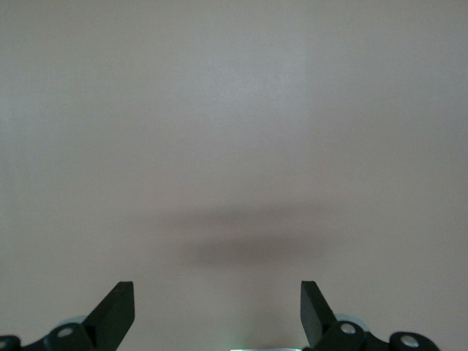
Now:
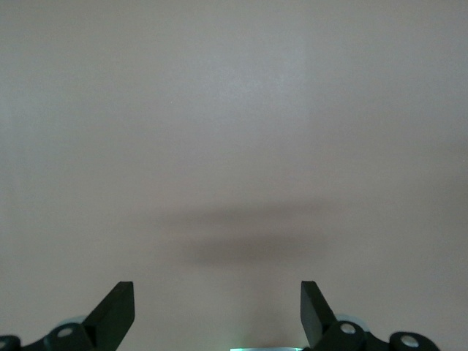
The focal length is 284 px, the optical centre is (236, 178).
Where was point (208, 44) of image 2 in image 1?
[208, 45]
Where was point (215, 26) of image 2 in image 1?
[215, 27]
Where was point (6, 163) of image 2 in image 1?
[7, 163]
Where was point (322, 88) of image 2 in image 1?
[322, 88]
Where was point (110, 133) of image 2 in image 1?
[111, 133]
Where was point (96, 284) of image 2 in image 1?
[96, 285]
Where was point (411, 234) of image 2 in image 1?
[411, 234]
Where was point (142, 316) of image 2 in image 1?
[142, 316]
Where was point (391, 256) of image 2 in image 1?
[391, 256]
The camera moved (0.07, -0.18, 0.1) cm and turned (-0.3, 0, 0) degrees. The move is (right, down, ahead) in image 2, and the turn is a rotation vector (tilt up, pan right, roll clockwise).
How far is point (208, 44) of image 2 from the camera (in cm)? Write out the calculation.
Same point in image 1: (208, 45)
Lens distortion: small
With the camera's turn undone = (208, 45) rotated by (0.3, 0, 0) degrees = (208, 43)
Disparity in y = 43 - 44 = -1 px, too small to triangulate
Depth ≈ 55.2 cm
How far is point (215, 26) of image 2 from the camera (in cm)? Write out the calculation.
Same point in image 1: (215, 27)
Lens distortion: small
With the camera's turn undone = (215, 27) rotated by (0.3, 0, 0) degrees = (215, 25)
Disparity in y = 25 - 26 = -1 px, too small to triangulate
Depth ≈ 54.6 cm
